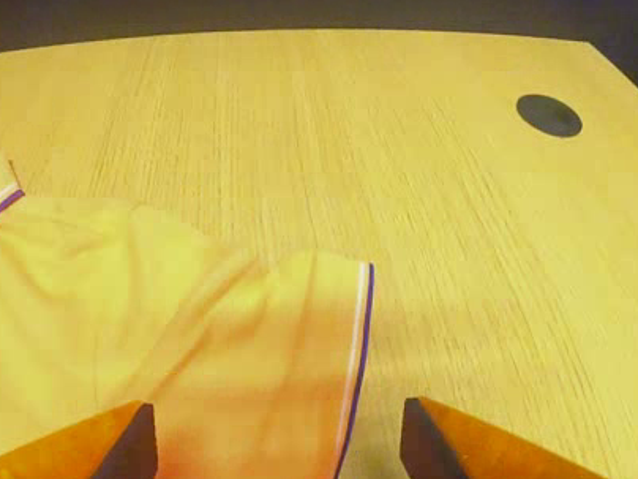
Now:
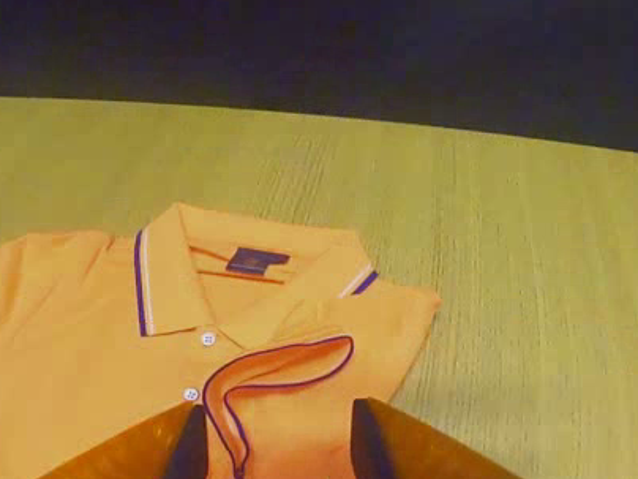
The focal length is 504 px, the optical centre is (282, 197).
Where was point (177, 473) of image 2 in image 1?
on the gripper
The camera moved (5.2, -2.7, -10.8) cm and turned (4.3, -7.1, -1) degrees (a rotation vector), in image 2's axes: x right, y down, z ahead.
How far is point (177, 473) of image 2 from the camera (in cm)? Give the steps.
Match in image 1: it moves with the camera, so can't triangulate
Depth ≈ 10.4 cm
